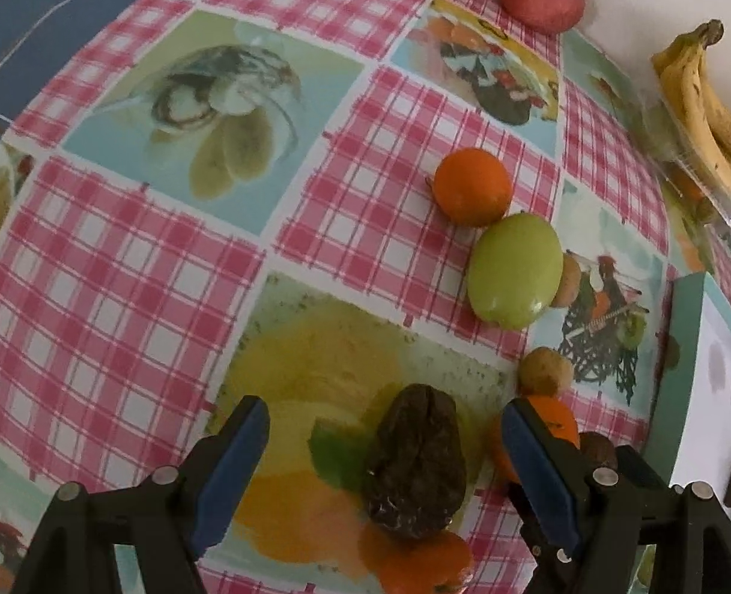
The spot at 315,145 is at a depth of 0.157 m.
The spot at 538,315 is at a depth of 0.141 m.
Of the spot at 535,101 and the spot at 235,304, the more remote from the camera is the spot at 535,101.
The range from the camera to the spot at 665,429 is 0.164 m.
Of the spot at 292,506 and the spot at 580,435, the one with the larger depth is the spot at 580,435.
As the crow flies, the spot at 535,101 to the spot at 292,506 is 0.271 m.
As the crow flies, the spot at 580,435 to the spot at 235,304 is 0.169 m.
